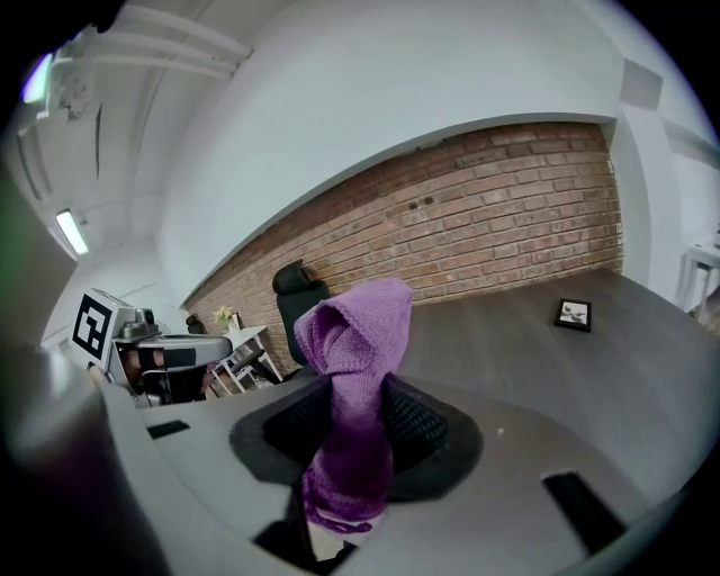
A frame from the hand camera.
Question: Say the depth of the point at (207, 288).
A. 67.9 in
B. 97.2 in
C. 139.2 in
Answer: A

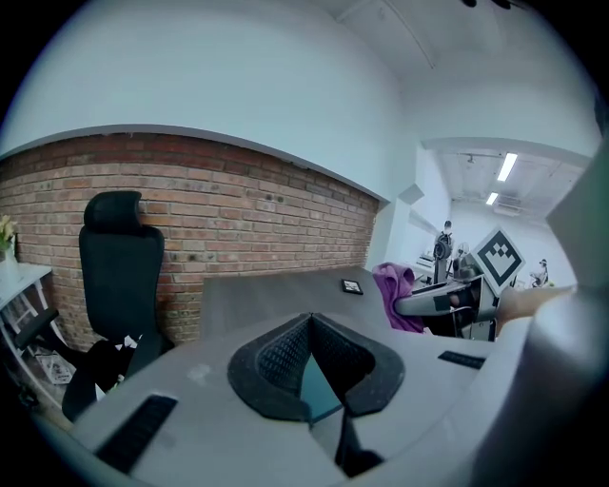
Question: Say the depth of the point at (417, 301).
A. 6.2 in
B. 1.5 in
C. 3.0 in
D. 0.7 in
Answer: A

